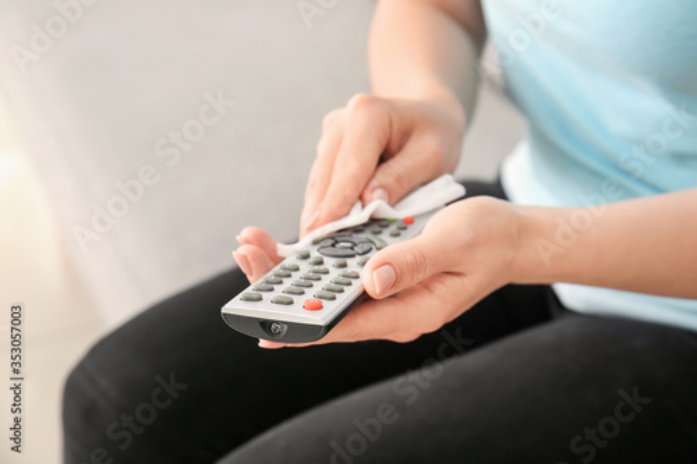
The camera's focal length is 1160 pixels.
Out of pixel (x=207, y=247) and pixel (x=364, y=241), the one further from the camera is pixel (x=207, y=247).
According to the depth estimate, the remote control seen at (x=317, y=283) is 67.4 cm from the camera.
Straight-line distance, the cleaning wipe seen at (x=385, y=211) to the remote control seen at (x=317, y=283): 9.3 cm.
